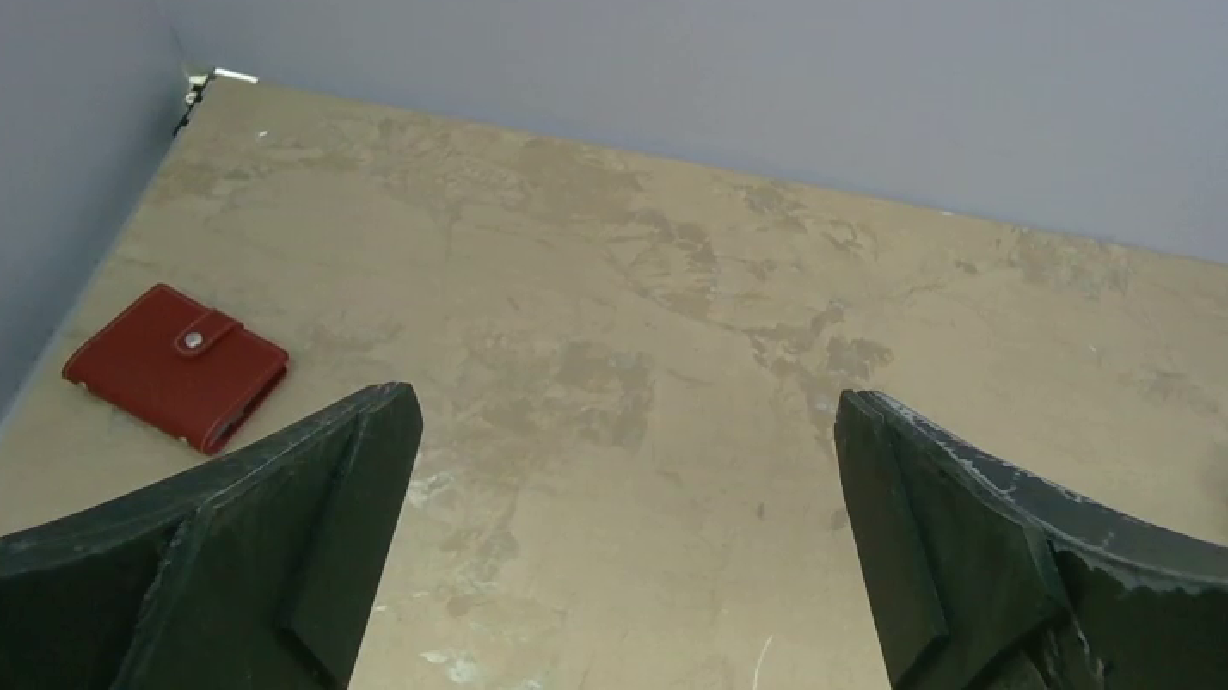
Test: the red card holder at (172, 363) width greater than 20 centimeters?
no

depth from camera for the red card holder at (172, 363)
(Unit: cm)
45.7 centimeters

